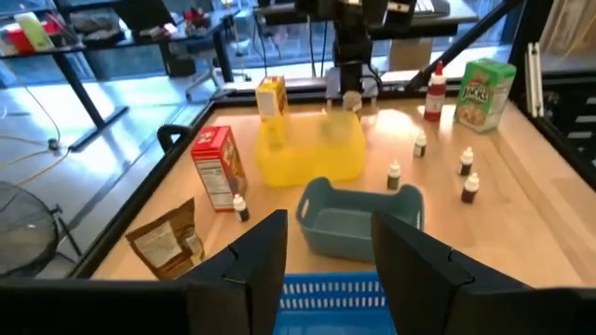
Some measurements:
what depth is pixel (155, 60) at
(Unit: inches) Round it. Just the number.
145
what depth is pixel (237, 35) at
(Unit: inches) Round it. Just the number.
128
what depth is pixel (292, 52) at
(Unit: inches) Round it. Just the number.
136
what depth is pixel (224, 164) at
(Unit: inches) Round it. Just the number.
17
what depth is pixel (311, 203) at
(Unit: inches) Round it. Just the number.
17
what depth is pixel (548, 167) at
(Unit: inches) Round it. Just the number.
19
